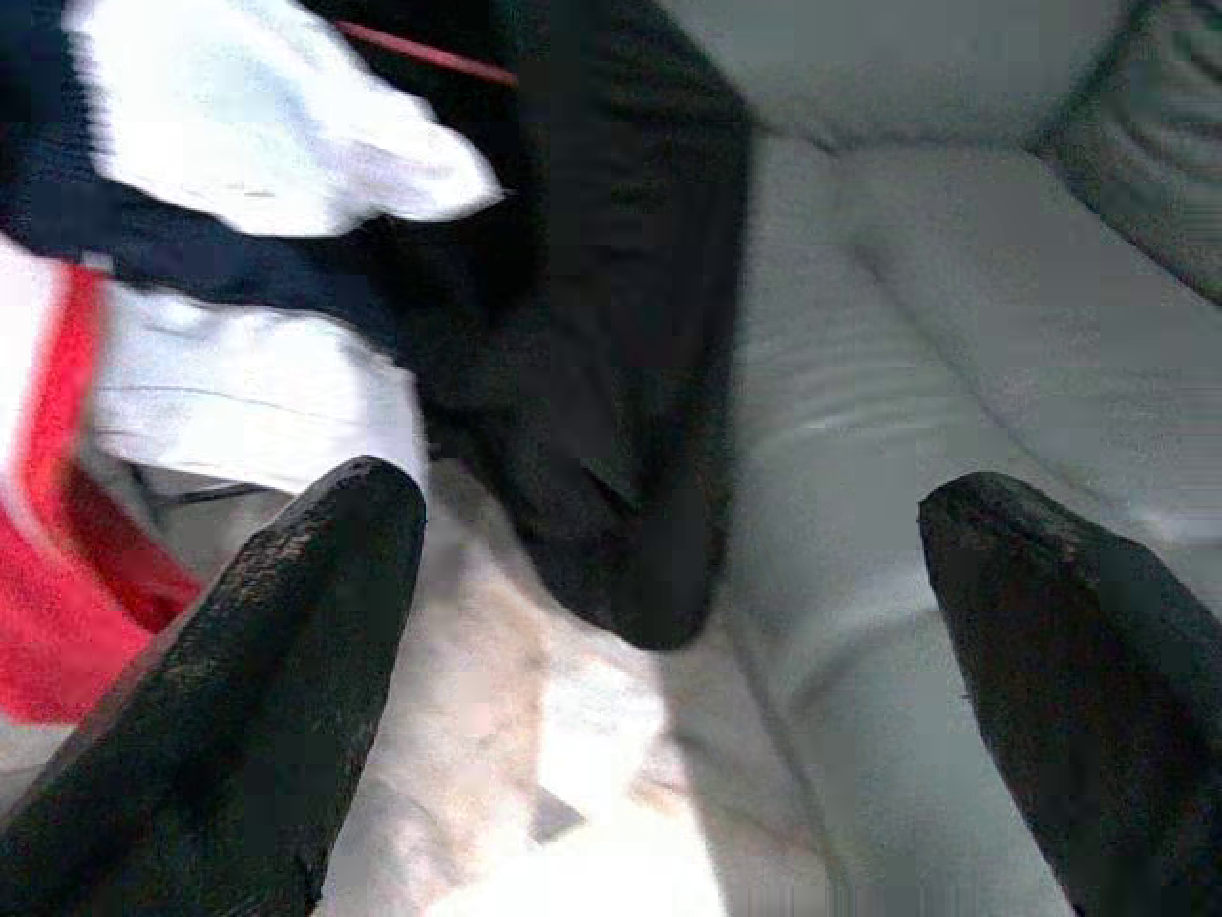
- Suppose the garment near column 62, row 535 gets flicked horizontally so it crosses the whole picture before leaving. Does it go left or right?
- right
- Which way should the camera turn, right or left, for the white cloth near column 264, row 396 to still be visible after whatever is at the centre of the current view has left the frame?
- left
